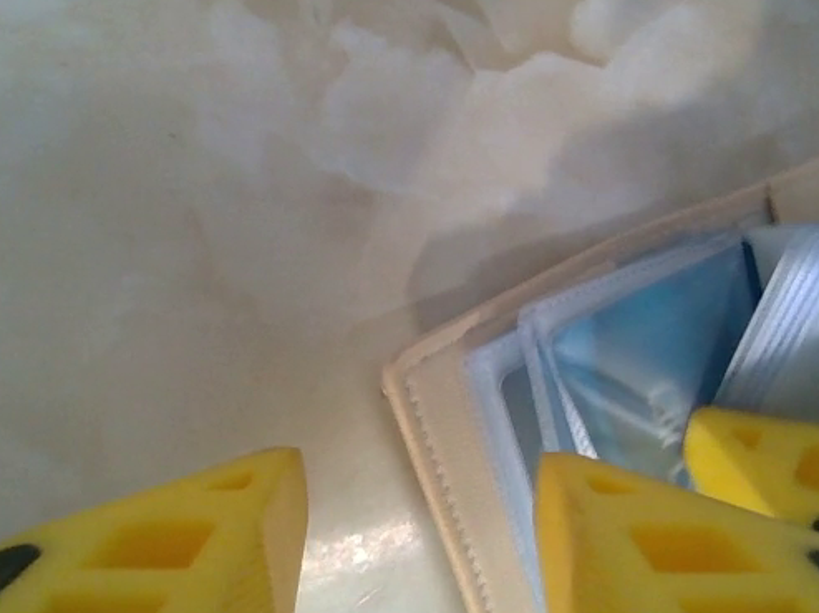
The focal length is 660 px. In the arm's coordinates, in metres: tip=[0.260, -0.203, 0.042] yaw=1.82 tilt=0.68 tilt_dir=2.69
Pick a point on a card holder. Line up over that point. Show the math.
Card holder: pixel (441, 423)
Going straight down, the gripper lands at: (346, 438)
Error right in the picture ≈ 0.020 m
Error up in the picture ≈ 0.001 m
Picture right, in the arm's axes = (cos(yaw), sin(yaw)) = (cos(1.82), sin(1.82)) = (-0.247, 0.969)
Picture up, in the arm's axes = (-sin(yaw), cos(yaw)) = (-0.969, -0.247)
Move = error right × picture right + error up × picture up = 0.020 × (-0.247, 0.969) + 0.001 × (-0.969, -0.247) = (-0.006, 0.019) m
Target = tip + move = (0.260, -0.203) + (-0.006, 0.019) = (0.254, -0.184) m
Distance to move = √((-0.006)² + 0.019²) = 0.01992 m
Lined up before the move (within 0.02 m)? 0.01992 < 0.02, so yes
